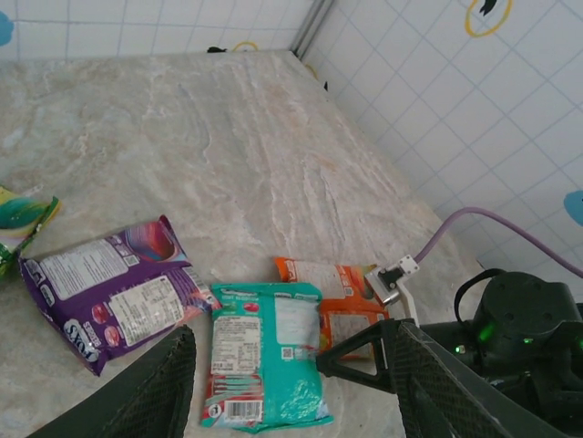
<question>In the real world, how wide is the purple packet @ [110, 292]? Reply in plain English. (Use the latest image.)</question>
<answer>Around 14.2cm across.</answer>
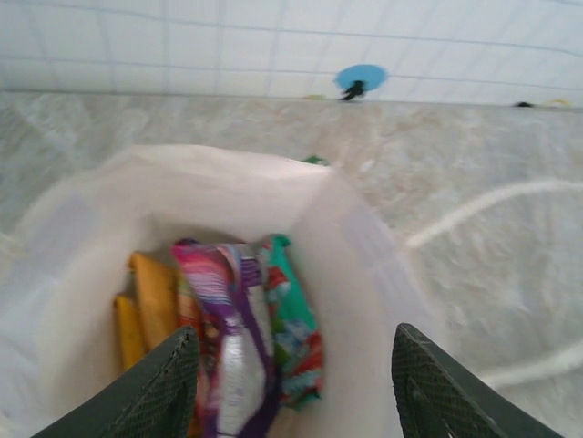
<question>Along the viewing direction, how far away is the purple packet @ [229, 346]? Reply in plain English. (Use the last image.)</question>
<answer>23.0cm, roughly.</answer>
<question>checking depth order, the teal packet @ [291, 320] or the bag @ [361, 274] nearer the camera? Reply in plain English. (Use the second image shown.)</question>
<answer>That would be the bag.</answer>
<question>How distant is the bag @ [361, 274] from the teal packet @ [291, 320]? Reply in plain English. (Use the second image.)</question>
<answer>That's roughly 10.0cm.</answer>
